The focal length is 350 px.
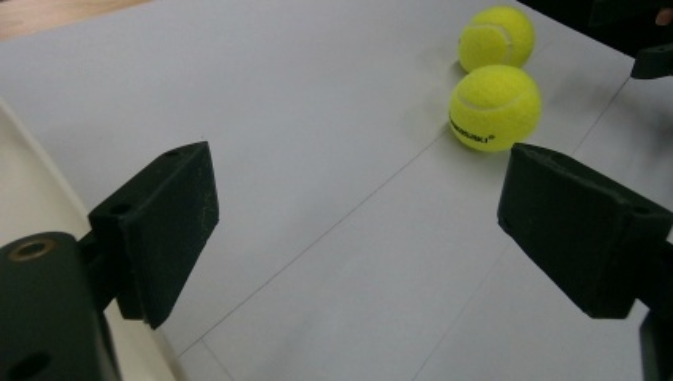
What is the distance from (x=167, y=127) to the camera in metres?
0.249

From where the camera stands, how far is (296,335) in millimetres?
184

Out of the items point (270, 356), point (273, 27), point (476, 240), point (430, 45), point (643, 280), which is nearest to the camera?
point (643, 280)

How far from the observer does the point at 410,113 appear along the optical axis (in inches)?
11.92

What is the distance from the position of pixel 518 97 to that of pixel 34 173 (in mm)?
320

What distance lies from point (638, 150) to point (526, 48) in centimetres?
15.0

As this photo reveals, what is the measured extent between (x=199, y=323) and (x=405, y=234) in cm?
13.5

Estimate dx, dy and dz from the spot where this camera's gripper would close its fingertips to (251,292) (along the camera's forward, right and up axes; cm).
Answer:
(8.5, -5.2, -6.2)

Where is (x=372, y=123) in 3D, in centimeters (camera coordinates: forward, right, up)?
(28.8, 3.0, 5.6)

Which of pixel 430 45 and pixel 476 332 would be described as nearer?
pixel 476 332

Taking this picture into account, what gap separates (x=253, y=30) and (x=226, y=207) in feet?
0.660

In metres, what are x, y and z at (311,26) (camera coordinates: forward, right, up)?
(0.356, -0.025, 0.170)

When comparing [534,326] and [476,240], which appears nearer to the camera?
[534,326]

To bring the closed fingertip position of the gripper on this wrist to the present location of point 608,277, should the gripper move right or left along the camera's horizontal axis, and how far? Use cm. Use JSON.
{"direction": "right", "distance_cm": 4.9}

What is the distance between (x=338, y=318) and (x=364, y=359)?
25mm

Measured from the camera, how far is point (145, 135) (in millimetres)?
242

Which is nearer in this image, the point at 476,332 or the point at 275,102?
the point at 476,332

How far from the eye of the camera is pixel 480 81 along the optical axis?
9.83 inches

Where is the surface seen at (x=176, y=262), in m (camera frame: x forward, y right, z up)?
(0.078, -0.036, -0.016)

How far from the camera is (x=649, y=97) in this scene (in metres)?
0.383

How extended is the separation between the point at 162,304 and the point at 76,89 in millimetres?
261

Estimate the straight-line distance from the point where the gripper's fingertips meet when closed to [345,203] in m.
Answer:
0.130

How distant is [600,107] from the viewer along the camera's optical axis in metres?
0.358

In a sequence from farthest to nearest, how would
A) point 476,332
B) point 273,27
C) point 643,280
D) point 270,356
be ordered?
point 273,27
point 476,332
point 270,356
point 643,280

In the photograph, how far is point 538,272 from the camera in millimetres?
231

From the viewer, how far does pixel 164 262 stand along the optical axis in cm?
7.3

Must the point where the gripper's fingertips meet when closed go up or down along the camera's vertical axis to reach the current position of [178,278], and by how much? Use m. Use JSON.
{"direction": "down", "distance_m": 0.025}
